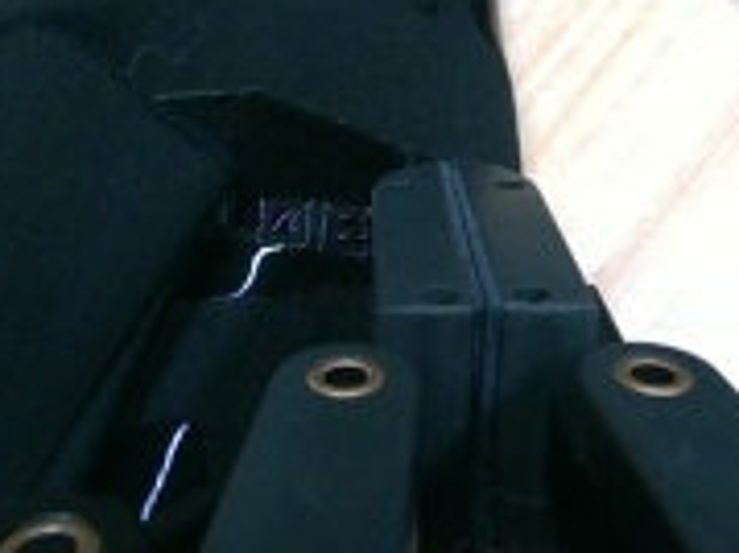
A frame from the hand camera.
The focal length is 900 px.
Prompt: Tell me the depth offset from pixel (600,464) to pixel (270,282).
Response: 33mm.

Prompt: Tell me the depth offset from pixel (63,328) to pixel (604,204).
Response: 27mm.

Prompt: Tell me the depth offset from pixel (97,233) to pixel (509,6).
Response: 34mm.

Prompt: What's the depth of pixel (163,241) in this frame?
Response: 101mm.

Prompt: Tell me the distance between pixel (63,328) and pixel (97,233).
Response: 11mm.

